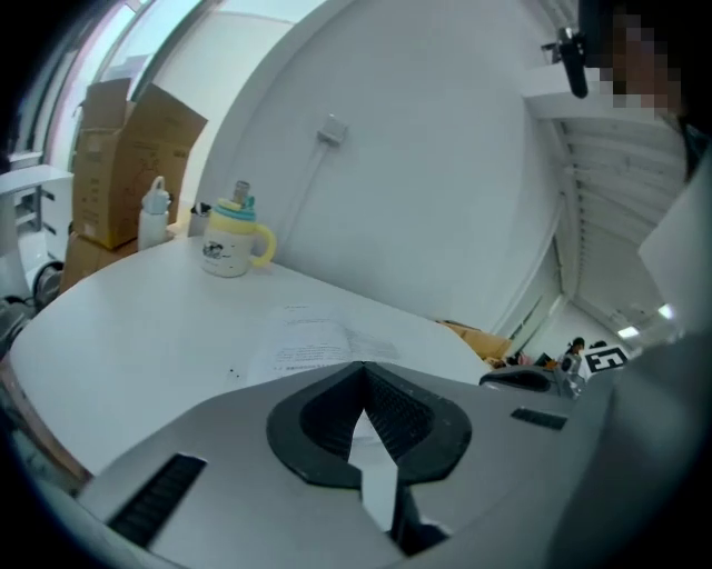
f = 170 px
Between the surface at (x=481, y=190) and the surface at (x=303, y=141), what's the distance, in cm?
87.5 cm

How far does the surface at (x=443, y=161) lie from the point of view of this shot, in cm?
59.3 cm

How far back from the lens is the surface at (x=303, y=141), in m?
0.455 m

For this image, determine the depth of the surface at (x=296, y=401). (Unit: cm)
5.7 cm

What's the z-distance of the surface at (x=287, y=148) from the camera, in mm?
452 mm

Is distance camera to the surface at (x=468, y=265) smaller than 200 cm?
yes

